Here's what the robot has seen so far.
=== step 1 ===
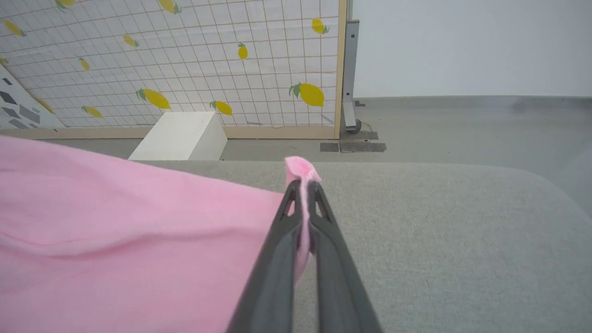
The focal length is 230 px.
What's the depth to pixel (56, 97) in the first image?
92.4 centimeters
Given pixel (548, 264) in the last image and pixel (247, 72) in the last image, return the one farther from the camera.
Pixel (247, 72) in the last image
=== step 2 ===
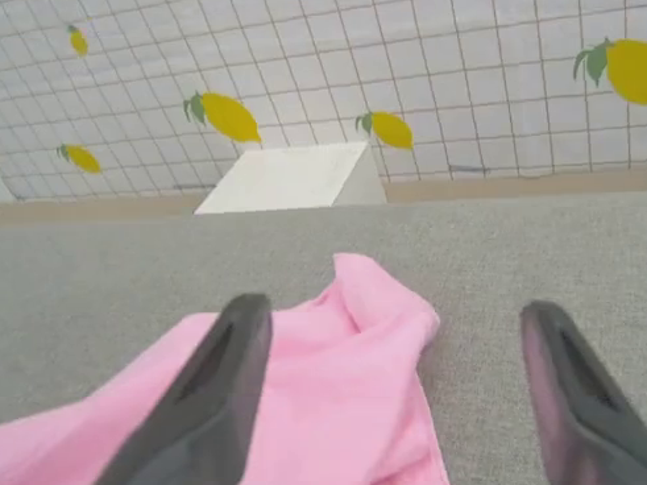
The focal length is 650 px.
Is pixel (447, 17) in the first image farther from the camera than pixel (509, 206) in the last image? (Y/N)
Y
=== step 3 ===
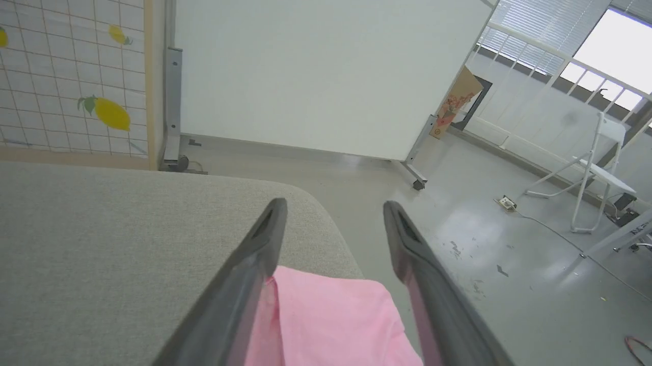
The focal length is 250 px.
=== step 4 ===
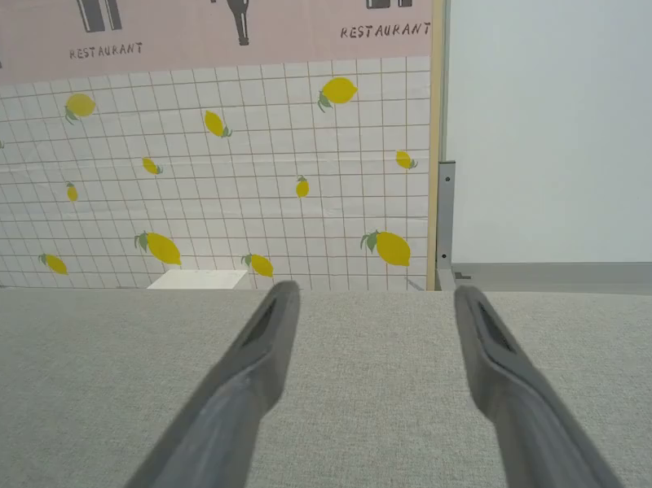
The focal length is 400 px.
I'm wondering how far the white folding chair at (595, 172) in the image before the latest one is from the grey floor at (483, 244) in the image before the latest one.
99.3 centimeters
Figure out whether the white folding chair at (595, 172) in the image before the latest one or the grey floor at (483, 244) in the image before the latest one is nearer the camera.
The grey floor
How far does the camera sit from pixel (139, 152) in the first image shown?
78.3 centimeters
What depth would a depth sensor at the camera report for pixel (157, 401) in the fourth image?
31.6 centimeters
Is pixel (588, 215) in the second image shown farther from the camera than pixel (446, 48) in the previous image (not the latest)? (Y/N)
N
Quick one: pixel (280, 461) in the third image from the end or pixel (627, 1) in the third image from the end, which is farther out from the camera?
Pixel (627, 1) in the third image from the end
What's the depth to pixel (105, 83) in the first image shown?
84.7 centimeters
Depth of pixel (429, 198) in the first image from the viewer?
30.1 centimeters
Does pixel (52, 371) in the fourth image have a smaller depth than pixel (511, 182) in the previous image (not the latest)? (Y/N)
Y
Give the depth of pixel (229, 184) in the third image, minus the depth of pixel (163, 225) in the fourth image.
-69.0 centimeters
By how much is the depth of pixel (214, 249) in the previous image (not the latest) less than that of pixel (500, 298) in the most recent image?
16.0 centimeters
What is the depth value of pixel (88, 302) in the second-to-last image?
18.5 centimeters
